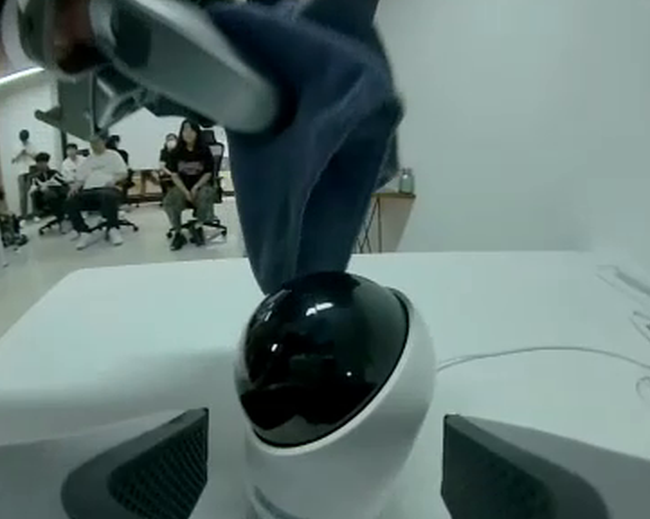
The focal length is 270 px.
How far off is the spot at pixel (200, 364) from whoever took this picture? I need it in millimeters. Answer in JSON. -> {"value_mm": 192}
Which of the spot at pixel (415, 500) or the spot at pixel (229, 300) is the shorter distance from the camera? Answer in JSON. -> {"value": "spot at pixel (415, 500)"}
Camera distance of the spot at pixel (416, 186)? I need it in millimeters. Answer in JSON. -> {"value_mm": 1410}
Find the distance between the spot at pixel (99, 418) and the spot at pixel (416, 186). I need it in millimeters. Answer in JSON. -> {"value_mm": 1515}
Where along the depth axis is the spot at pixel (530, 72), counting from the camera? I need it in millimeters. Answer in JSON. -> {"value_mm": 705}
